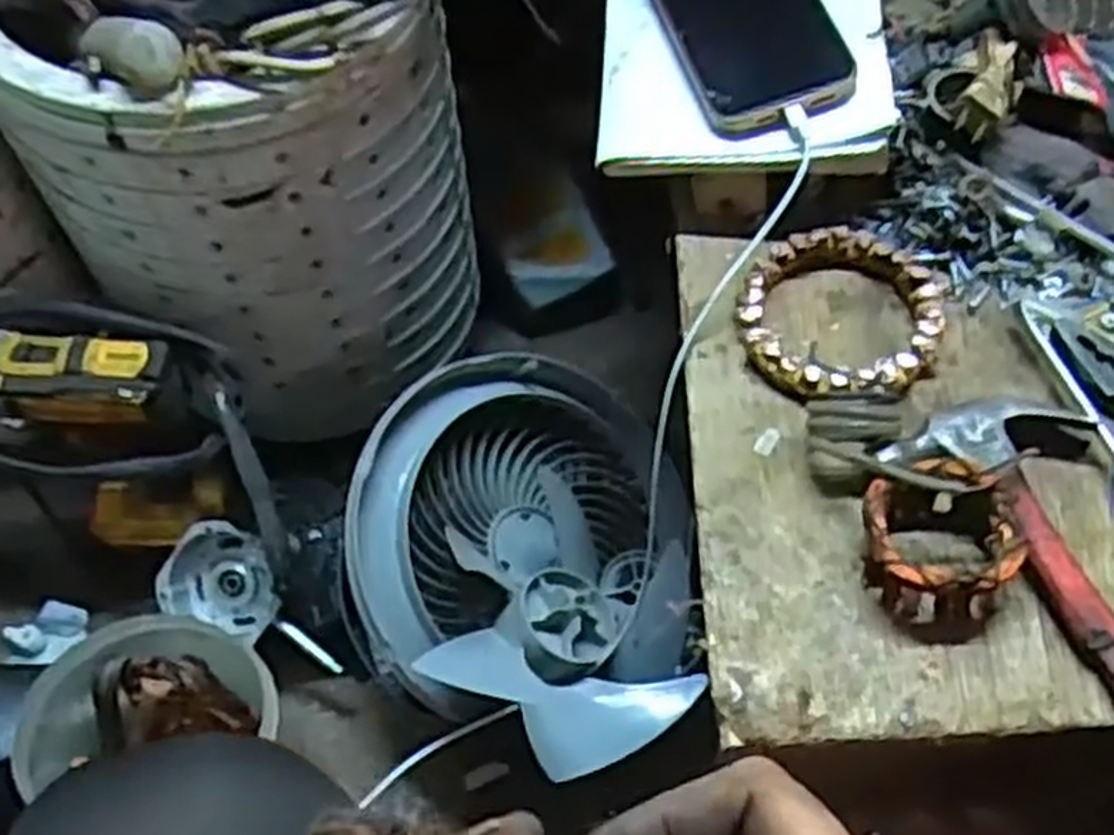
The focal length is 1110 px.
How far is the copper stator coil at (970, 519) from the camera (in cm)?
47.8
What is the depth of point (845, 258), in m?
0.545
